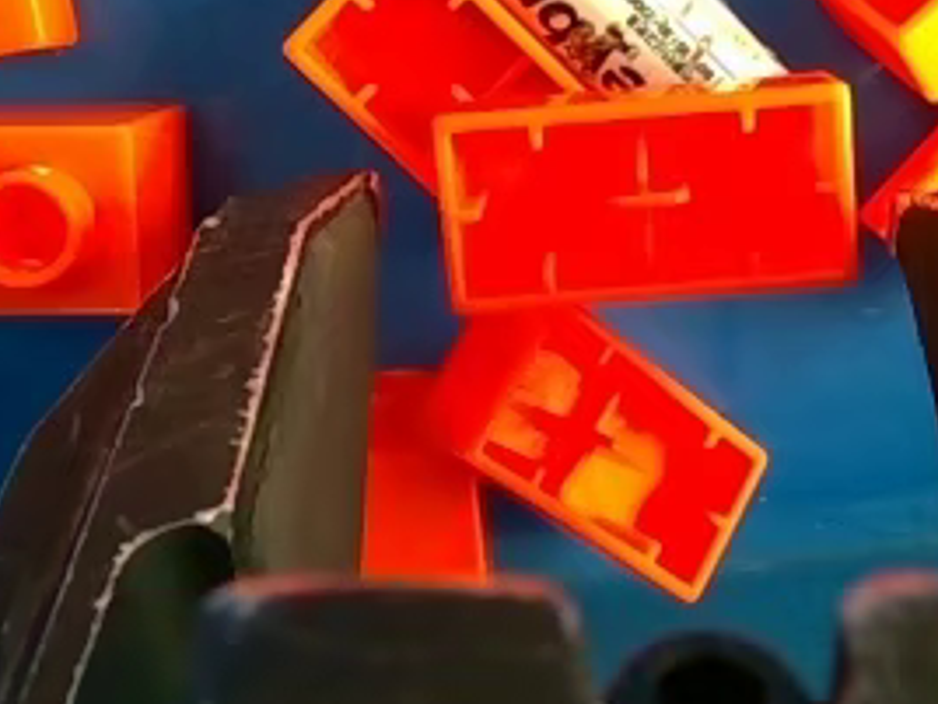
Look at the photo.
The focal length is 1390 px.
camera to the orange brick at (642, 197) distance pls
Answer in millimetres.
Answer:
115
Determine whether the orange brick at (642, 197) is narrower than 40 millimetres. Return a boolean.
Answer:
True
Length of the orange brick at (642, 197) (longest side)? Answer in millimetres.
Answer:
34
